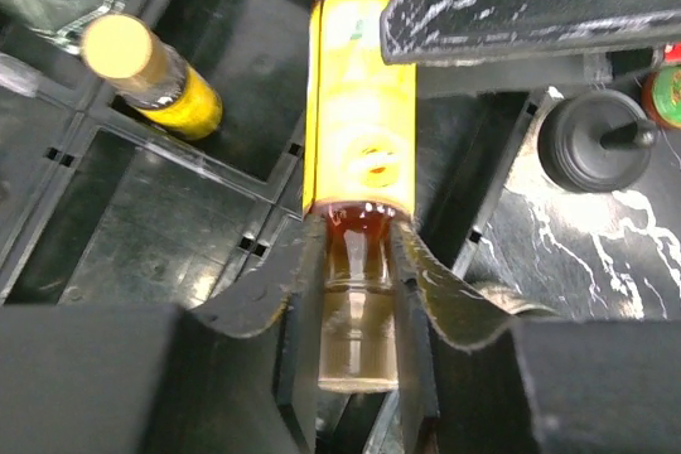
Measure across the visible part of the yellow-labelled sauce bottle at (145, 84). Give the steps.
Actual span ≈ 3.5 cm
Endpoints: (128, 103), (175, 52)
Span in the image = √((175 - 128)² + (103 - 52)²) = 69 px
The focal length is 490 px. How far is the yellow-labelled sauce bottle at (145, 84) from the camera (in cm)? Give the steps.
Distance from the camera = focal length × actual span / span in the image = 490 × 3.5 / 69 = 24.9 cm
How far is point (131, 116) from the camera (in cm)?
28.8
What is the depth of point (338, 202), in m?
0.135
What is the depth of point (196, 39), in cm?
36.3
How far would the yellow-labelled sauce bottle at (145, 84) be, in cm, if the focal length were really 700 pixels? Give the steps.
Distance from the camera = focal length × actual span / span in the image = 700 × 3.5 / 69 = 35.5 cm
